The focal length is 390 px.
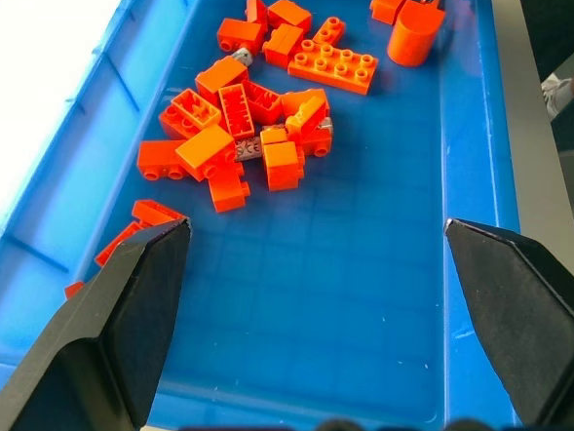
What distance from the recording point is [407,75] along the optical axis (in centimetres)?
27.5

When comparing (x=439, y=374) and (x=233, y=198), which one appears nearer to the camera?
(x=439, y=374)

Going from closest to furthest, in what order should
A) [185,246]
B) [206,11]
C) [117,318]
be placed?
[117,318], [185,246], [206,11]

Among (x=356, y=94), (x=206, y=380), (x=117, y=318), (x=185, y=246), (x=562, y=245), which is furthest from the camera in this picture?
(x=356, y=94)

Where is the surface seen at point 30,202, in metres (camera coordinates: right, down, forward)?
(-0.115, -0.006, 0.170)

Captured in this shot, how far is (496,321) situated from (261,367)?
0.448 ft

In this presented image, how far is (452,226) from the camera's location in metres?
0.096

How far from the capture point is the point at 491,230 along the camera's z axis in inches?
3.31

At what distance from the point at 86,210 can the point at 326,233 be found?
5.25 inches

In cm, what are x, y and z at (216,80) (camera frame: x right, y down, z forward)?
(-4.4, -8.4, 23.9)

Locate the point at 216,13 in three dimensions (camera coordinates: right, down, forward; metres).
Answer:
(-0.056, -0.162, 0.304)

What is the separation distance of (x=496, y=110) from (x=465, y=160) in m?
0.030

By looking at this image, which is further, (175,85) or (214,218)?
(175,85)

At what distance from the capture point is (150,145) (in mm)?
232

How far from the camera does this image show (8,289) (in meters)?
0.164

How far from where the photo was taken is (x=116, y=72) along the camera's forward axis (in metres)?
0.220

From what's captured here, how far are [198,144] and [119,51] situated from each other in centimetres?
7.3

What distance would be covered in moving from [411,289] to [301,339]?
66 millimetres

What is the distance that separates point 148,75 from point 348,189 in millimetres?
153

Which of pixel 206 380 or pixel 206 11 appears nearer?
pixel 206 380

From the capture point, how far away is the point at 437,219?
0.741 feet

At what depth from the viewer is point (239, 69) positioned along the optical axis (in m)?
0.242

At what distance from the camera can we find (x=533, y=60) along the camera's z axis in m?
0.282
